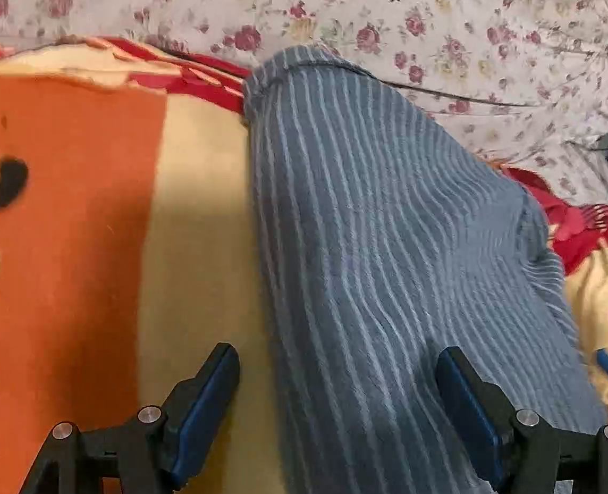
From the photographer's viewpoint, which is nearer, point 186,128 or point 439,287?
point 439,287

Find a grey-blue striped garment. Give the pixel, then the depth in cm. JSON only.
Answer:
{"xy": [395, 253], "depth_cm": 12.4}

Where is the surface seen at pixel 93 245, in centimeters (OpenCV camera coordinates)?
(-9.0, -0.2, 11.9)

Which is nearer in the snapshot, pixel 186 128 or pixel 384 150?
pixel 384 150

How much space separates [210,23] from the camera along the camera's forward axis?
0.737 feet

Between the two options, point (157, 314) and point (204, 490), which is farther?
point (157, 314)

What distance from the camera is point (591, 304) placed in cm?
29.6

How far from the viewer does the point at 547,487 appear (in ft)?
0.128

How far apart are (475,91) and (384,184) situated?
30.4 cm

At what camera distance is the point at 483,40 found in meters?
0.309

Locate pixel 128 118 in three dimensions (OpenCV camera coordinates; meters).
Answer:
(-0.110, -0.081, 0.173)

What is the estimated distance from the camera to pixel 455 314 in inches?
4.69

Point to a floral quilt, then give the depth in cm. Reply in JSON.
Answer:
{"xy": [368, 3], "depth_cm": 25.0}

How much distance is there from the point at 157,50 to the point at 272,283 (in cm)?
23.7

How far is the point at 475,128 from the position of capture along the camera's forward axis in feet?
1.213

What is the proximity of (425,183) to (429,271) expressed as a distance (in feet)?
0.173

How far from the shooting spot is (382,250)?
12.3cm

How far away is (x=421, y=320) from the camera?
0.110 m

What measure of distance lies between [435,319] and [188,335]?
0.094 meters
